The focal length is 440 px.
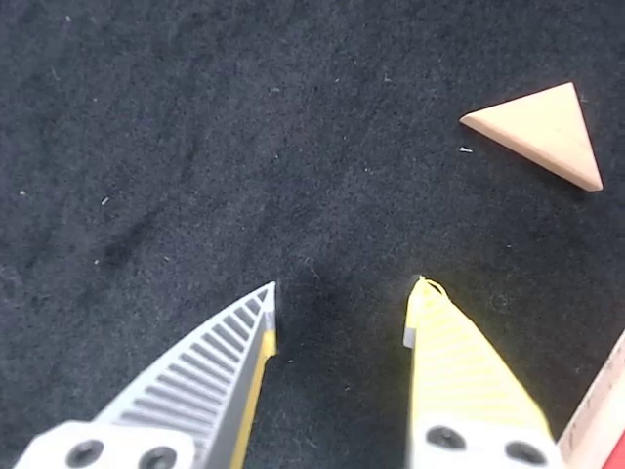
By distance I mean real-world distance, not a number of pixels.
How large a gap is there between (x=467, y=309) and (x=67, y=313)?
0.126 metres

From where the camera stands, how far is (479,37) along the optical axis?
0.143m

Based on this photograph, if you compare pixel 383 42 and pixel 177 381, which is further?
pixel 383 42

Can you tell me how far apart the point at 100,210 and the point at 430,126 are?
0.108 m

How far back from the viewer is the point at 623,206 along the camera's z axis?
0.474 feet

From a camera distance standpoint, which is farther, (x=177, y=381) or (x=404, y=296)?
(x=404, y=296)

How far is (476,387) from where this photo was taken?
0.095m

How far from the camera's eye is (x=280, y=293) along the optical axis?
141 mm

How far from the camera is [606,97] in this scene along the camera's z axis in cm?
14.4

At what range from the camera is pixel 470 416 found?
3.39 inches

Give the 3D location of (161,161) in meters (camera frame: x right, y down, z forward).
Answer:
(-0.044, -0.021, 0.140)

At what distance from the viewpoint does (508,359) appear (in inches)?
5.67

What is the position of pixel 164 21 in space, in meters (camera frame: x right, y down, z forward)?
(-0.043, -0.065, 0.140)

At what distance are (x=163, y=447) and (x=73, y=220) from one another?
3.64 inches

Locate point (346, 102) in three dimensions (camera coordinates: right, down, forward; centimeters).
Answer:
(1.4, -4.0, 14.2)

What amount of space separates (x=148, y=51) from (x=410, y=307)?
0.368 feet

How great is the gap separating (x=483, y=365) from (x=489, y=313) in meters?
0.046

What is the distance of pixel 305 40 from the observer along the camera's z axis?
5.56 inches

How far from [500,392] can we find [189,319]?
3.55 inches

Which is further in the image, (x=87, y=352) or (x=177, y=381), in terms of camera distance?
(x=87, y=352)

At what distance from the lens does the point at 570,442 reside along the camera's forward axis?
0.141 m
